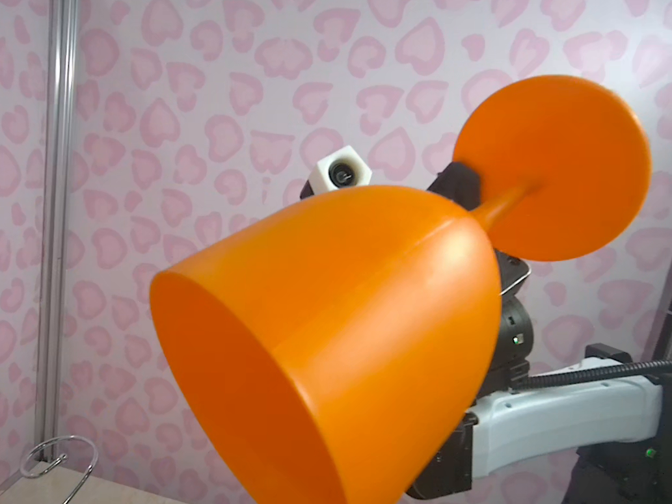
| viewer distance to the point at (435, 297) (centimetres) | 12.2 |
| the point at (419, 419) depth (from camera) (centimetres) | 11.0 |
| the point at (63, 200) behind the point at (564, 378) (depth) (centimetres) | 32.2 |
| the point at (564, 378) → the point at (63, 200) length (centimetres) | 78.2 |
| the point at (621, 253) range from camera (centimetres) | 76.1 |
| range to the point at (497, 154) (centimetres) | 21.7 |
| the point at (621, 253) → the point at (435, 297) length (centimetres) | 74.9 |
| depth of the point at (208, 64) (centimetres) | 74.3 |
